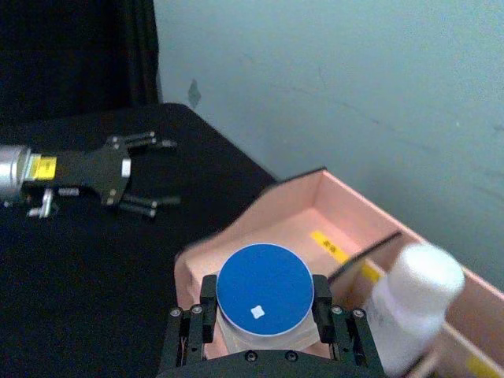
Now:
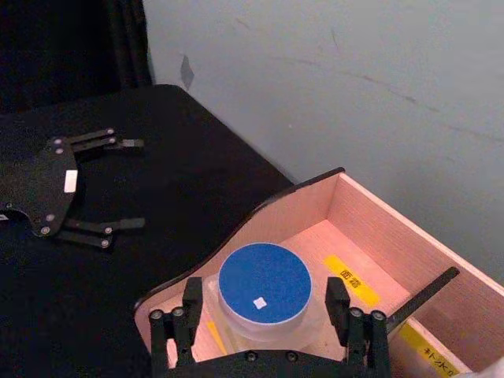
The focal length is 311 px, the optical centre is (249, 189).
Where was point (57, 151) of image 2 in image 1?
[115, 146]
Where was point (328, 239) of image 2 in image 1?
[314, 221]
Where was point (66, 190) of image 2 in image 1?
[123, 174]
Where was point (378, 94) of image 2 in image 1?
[353, 116]
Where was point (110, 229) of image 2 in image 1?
[156, 203]
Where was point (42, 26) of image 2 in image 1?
[69, 50]
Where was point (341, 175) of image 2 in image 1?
[324, 172]
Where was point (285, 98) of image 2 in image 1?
[281, 118]
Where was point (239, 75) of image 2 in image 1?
[242, 98]
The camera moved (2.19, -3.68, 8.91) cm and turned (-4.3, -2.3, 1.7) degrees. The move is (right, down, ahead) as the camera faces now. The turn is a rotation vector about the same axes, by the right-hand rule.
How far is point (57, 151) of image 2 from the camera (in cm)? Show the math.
Match in image 1: (115, 146)
Lens distortion: small
Corrected for the turn = (115, 146) rotated by (4.3, 2.3, -1.7) degrees = (126, 127)
Parallax in x = 126 - 57 = 69 px
Pixels from centre = 126 - 249 = -123 px
Depth = (focal length * move right - pixels from centre * move ahead) / parallax = (311 * 2.19 - (-123) * 8.91) / 69 = (681.09 - (-1095.93)) / 69 = 1777.02 / 69 = 25.8 cm
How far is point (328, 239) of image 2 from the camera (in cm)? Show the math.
Match in image 1: (314, 221)
Lens distortion: small
Corrected for the turn = (314, 221) rotated by (4.3, 2.3, -1.7) degrees = (327, 196)
Parallax in y = 196 - 239 = -43 px
Pixels from centre = 196 - 189 = 7 px
Depth = (focal length * move down - pixels from centre * move ahead) / parallax = (311 * (-3.68) - 7 * 8.91) / (-43) = (-1144.48 - 62.37) / (-43) = -1206.85 / (-43) = 28.1 cm
